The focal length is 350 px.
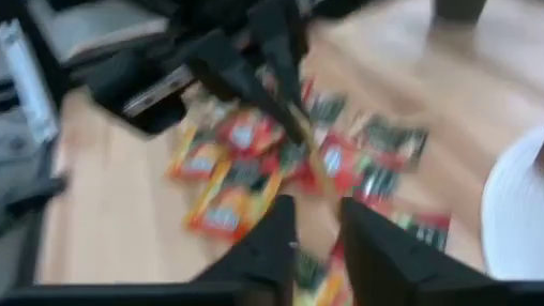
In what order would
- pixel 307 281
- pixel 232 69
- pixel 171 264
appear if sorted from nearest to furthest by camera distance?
pixel 232 69, pixel 307 281, pixel 171 264

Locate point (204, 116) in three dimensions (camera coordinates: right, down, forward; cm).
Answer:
(-7.7, -4.2, 40.1)

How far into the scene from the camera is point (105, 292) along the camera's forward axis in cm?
3.6

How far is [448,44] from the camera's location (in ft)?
1.45

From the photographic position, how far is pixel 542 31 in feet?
1.41

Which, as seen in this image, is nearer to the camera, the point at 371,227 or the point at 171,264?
the point at 371,227

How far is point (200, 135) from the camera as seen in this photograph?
376 mm

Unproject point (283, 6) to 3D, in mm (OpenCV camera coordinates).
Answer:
(6, -81, 191)

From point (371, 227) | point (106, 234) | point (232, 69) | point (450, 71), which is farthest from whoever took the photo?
point (450, 71)

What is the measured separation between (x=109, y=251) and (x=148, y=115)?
0.14 meters

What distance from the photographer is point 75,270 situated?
28.3 cm

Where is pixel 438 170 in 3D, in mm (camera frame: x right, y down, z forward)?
(144, 15, 295)

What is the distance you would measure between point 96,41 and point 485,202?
0.58 m

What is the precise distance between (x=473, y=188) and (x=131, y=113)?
262 mm

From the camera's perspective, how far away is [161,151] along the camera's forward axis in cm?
37.3

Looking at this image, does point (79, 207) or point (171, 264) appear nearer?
point (171, 264)

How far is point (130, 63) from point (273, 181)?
15.4cm

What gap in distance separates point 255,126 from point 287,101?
184 millimetres

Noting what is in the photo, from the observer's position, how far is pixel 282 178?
0.31 metres

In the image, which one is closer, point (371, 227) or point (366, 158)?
point (371, 227)

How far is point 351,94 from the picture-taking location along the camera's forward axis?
15.49 inches

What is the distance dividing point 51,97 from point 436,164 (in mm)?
484

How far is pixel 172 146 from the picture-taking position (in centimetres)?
37.8
